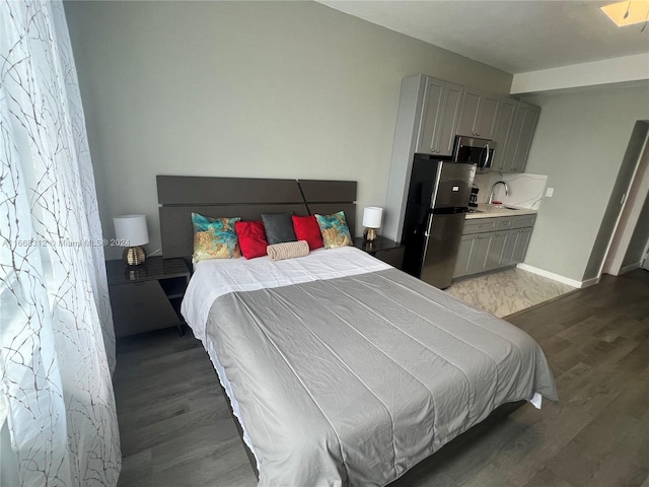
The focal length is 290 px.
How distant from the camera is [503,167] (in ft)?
13.5

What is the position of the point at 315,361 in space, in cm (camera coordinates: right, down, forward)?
(-4, 53, 128)

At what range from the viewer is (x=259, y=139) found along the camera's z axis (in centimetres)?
267

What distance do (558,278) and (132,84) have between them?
5.52 metres

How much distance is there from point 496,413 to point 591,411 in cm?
81

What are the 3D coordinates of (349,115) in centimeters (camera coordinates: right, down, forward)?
(26, -136, 305)

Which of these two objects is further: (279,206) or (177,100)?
(279,206)

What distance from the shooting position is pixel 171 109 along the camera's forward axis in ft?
7.52

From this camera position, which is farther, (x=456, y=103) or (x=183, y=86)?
(x=456, y=103)

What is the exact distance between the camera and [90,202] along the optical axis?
5.81 feet

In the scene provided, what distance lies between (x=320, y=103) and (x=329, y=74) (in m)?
0.28

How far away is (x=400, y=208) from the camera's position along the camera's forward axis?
334cm

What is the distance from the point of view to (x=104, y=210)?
88.0 inches

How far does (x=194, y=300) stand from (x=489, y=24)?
3515 millimetres

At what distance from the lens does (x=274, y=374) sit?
119 centimetres

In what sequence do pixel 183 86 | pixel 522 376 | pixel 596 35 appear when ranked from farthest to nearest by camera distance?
pixel 596 35 → pixel 183 86 → pixel 522 376

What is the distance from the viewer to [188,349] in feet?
7.36

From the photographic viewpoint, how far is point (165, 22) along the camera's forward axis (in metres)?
2.13

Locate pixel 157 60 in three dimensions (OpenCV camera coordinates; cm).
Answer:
(-125, -137, 216)

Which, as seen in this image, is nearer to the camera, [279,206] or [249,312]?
[249,312]

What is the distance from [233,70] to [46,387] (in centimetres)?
244

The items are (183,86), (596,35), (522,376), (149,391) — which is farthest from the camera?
(596,35)

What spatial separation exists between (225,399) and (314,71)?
9.26ft
